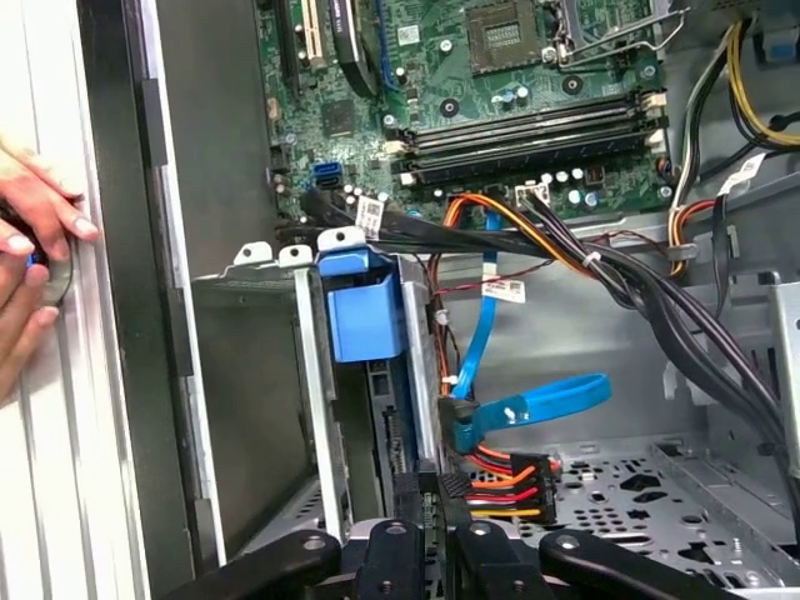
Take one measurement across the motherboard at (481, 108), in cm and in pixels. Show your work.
Real span ≈ 24.1 cm
Endpoints: (268, 111), (663, 107)
Span in pixels = √((663 − 268)² + (111 − 107)²) = 395 px
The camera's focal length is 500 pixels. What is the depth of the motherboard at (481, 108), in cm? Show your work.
Depth = focal length × real span ÷ span in pixels = 500 × 24.1 ÷ 395 = 30.5 cm
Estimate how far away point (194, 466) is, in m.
0.18
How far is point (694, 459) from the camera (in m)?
0.29
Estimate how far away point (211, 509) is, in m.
0.18
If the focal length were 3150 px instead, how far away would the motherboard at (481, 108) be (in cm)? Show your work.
Depth = focal length × real span ÷ span in pixels = 3150 × 24.1 ÷ 395 = 192.2 cm
